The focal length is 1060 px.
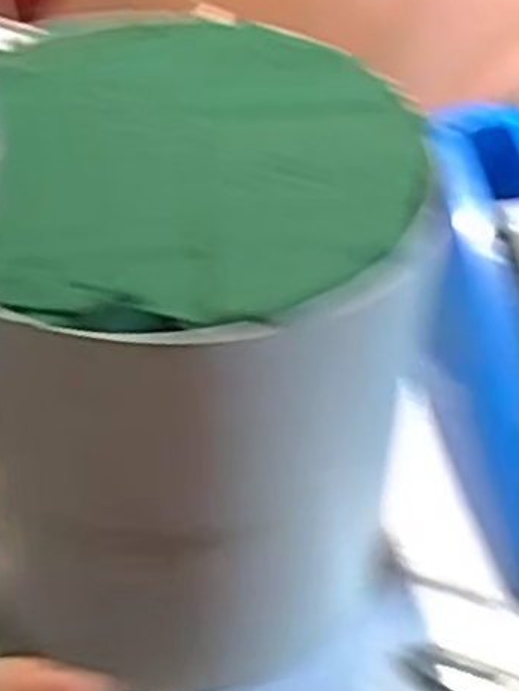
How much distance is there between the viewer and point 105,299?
0.915ft

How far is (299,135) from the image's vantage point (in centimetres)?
32.7

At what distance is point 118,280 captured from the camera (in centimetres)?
28.4

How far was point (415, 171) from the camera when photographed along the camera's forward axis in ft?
1.045

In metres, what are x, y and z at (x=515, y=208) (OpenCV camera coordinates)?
(0.113, -0.061, 0.456)

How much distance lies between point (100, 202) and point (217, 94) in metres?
0.064

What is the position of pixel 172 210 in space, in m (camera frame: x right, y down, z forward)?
(-0.024, -0.039, 0.304)

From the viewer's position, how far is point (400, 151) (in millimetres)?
322

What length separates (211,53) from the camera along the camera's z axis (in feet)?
1.194

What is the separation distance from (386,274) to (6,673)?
14.1cm

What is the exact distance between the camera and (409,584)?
43.4 cm

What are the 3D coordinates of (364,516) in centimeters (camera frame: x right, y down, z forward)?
(4.2, 6.8, 42.4)

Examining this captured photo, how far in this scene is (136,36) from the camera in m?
0.376

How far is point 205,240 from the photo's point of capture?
0.976 feet

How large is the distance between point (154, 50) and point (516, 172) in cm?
19.3
